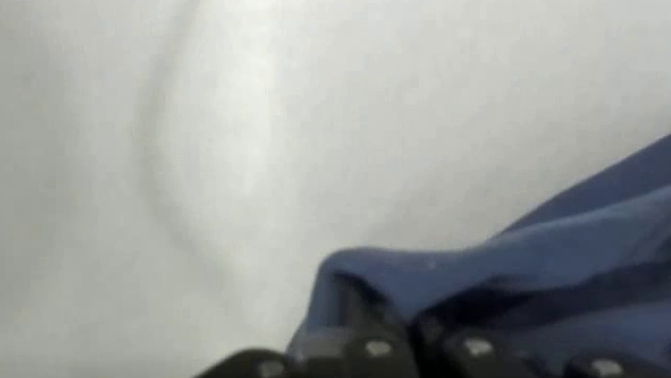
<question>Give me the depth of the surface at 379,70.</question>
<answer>313 mm</answer>
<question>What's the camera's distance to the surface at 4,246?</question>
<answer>366 mm</answer>
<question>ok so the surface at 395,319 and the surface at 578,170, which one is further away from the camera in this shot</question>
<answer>the surface at 578,170</answer>
